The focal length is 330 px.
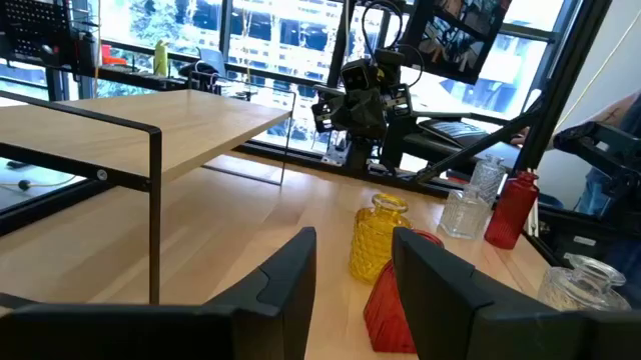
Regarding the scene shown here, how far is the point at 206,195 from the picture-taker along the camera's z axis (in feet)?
1.74

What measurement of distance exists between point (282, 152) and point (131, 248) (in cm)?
46.5

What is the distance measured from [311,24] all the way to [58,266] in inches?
96.63

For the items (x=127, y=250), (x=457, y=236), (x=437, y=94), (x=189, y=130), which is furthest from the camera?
(x=437, y=94)

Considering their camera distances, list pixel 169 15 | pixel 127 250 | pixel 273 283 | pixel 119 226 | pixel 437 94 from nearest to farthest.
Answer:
pixel 273 283 < pixel 127 250 < pixel 119 226 < pixel 437 94 < pixel 169 15

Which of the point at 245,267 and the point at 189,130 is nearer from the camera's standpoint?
the point at 189,130

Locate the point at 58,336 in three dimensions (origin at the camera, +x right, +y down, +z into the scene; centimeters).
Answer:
(-2.9, 1.7, 3.6)

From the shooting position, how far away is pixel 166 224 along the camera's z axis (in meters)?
0.43

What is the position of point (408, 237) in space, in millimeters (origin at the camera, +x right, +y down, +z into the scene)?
(25, 16, 95)

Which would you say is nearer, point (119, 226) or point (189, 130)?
point (189, 130)

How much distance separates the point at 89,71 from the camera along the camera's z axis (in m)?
2.04

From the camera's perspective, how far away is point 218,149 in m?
0.31

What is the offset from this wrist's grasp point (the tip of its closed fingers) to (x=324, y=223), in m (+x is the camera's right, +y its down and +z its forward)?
(-0.009, 0.045, 0.407)

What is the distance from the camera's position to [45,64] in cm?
197.4

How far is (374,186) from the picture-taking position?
725mm

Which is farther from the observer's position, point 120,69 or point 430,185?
point 120,69

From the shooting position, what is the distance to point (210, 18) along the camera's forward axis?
2.47m

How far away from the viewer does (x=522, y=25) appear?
9.336 feet

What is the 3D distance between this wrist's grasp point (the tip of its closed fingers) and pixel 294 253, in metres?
0.03

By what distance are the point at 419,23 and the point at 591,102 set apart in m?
2.19

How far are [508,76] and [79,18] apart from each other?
3367mm

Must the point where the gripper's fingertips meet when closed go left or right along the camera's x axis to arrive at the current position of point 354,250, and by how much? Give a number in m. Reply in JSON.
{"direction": "right", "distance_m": 0.028}

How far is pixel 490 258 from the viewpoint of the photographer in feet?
1.67

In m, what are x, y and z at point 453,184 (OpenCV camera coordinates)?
(0.317, 0.003, 0.790)

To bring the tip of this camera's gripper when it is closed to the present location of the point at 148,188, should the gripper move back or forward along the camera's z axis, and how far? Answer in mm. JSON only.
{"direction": "forward", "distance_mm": 107}

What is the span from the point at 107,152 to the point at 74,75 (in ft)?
7.81

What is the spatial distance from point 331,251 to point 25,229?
1.184 feet
